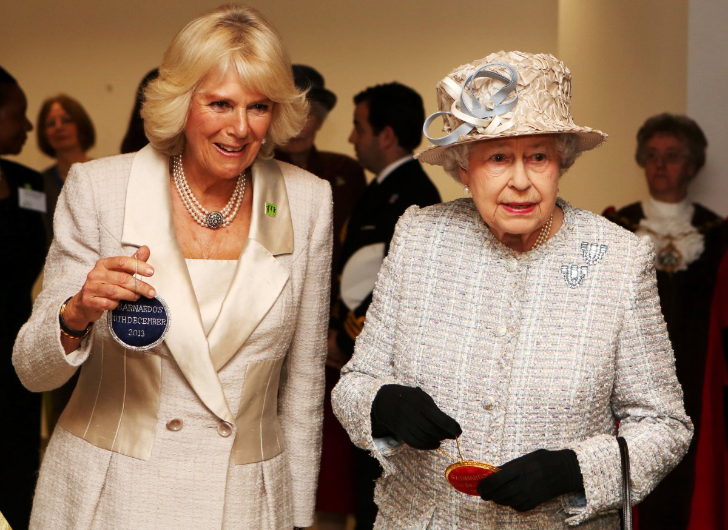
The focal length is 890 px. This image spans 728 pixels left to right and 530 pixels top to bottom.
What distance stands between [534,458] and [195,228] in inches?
39.8

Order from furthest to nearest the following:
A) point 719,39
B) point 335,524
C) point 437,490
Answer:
point 335,524
point 719,39
point 437,490

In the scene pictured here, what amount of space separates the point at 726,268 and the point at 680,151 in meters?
1.29

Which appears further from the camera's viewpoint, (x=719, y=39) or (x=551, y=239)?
(x=719, y=39)

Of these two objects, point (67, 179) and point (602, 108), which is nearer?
point (67, 179)

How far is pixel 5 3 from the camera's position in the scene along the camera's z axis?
16.8ft

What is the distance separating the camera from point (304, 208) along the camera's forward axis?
2.33 metres

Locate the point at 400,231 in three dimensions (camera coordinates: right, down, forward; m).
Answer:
(0.09, -0.08, 2.15)

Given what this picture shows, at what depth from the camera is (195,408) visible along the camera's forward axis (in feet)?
6.89

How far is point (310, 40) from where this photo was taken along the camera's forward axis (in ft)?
16.1

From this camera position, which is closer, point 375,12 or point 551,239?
point 551,239

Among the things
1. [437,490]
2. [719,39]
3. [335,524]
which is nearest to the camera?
[437,490]

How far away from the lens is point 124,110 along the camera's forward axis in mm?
5195

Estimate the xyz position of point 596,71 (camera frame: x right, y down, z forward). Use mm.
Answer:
(1132, -940, 4332)

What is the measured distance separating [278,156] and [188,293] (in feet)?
6.36

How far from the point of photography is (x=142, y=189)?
86.0 inches

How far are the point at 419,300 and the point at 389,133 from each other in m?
2.07

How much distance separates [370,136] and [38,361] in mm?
2301

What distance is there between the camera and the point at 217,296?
2.15 meters

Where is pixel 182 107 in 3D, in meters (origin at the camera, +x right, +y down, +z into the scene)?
(-0.44, -0.38, 2.14)

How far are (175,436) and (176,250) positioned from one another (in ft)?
1.44

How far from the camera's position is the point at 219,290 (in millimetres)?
2162

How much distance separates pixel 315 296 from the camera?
231 centimetres
